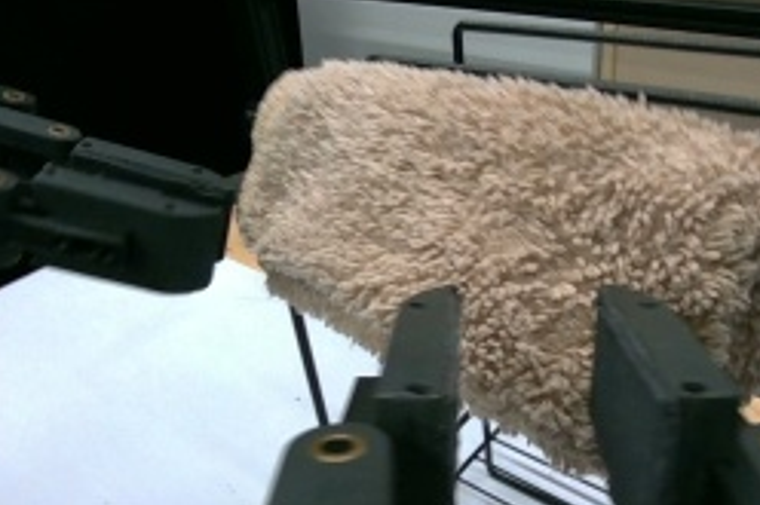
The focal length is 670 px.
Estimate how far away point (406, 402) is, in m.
0.072
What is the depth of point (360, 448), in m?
0.068
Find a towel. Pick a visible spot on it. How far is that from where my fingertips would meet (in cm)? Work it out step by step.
Where the fingertips would meet: at (523, 335), depth: about 11.2 cm
Towel: at (528, 191), depth: about 12.6 cm
Ahead = object depth - fingertip depth = 12.6 - 11.2 = 1.4 cm
Right of the fingertips: about 0.2 cm
Down from the fingertips: about -2.6 cm
Total distance = sqrt(ahead^2 + right^2 + down^2) = sqrt(1.4^2 + 0.2^2 + (-2.6)^2) = 3.0 cm
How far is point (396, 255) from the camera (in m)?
0.136
